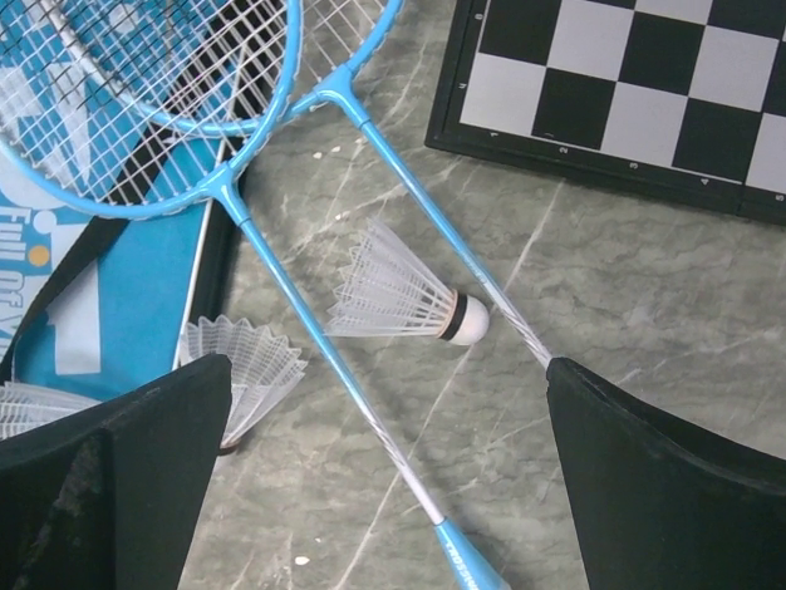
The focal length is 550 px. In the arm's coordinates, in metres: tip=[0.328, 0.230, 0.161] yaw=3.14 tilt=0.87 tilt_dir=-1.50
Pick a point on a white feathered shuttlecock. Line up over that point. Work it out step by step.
White feathered shuttlecock: pixel (398, 301)
Spot straight below the gripper: (418, 335)
Offset right in the image ≈ -0.008 m
Offset up in the image ≈ 0.017 m
Image right, in the arm's axes = (cos(yaw), sin(yaw)) = (cos(3.14), sin(3.14)) = (-1.000, 0.002)
Image up, in the arm's axes = (-sin(yaw), cos(yaw)) = (-0.002, -1.000)
Move = offset right × image right + offset up × image up = -0.008 × (-1.000, 0.002) + 0.017 × (-0.002, -1.000) = (0.008, -0.017) m
New position = tip + move = (0.328, 0.230) + (0.008, -0.017) = (0.336, 0.213) m
Length of the move = √(0.008² + (-0.017)²) = 0.019 m
Lined up already (within 0.02 m)? 0.019 < 0.02, so yes
